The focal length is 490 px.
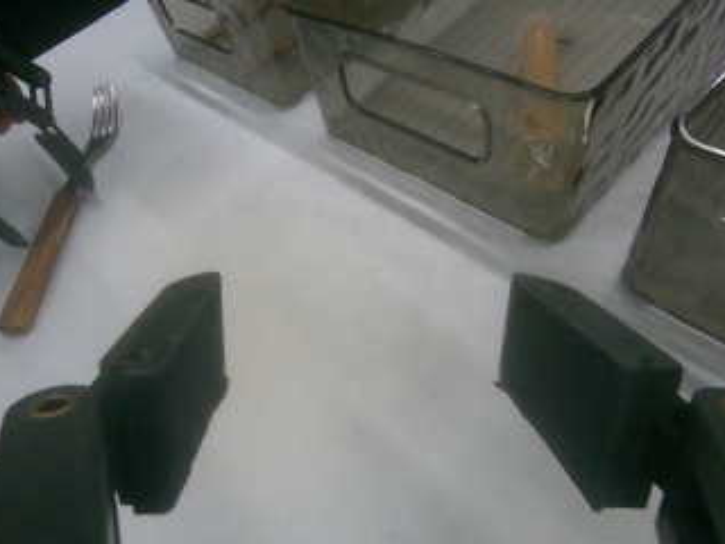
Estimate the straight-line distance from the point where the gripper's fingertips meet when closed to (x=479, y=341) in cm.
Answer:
10.2

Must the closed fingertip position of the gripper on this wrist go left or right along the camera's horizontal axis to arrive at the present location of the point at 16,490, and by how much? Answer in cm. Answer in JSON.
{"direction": "left", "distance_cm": 3.4}

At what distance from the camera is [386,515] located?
0.559ft

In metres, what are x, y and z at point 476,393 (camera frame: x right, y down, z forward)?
(0.042, 0.046, 0.189)

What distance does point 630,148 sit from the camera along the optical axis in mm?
220

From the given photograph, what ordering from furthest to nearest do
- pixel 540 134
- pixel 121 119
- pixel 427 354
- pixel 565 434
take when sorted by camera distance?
pixel 121 119 → pixel 427 354 → pixel 540 134 → pixel 565 434

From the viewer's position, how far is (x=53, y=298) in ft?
0.84

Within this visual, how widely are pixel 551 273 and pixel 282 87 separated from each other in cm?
19.4

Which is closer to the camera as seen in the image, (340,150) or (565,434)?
(565,434)

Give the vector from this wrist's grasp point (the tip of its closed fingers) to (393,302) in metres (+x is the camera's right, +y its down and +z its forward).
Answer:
(0.014, 0.007, 0.106)

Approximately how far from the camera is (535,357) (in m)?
0.09

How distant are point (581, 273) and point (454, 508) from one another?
10.7 centimetres

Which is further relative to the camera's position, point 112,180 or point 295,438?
point 112,180

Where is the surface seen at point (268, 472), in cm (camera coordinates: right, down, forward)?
(-3.6, 7.6, 18.5)

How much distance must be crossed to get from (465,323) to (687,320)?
7.7 cm

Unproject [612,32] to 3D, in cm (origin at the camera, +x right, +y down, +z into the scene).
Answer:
(14.2, -13.6, 29.2)

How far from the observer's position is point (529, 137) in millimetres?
180

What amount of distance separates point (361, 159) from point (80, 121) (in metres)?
0.24

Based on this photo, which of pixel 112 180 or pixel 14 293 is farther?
pixel 112 180

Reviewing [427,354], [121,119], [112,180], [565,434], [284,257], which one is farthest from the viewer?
[121,119]

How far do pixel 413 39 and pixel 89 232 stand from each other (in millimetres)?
232

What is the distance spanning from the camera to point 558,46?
29.5cm

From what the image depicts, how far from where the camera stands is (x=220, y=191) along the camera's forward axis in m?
0.28

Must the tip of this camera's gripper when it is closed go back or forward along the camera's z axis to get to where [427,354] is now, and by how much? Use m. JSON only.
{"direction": "forward", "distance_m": 0.089}

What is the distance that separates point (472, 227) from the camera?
0.23 m

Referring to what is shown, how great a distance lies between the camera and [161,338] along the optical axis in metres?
0.07

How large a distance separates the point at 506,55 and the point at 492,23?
1.40 inches
